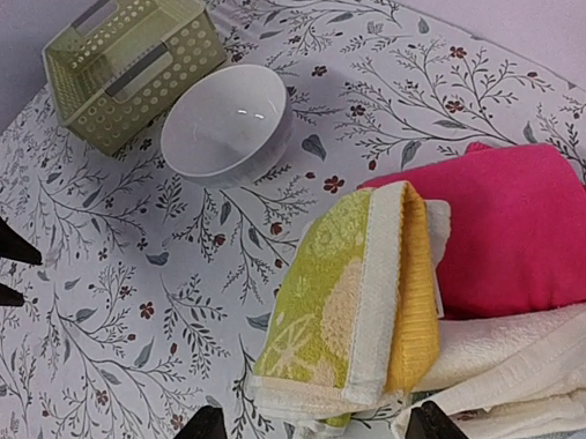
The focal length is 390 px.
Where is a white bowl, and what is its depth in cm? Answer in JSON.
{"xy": [225, 134], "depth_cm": 36.0}
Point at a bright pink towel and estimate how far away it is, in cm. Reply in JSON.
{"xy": [534, 232], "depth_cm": 21.1}
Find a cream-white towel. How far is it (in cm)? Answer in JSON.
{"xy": [524, 374], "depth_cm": 17.9}
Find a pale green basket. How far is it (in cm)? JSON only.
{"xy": [146, 61], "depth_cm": 36.5}
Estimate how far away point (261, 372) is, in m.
0.220
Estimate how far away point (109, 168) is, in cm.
42.5
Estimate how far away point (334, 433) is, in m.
0.225
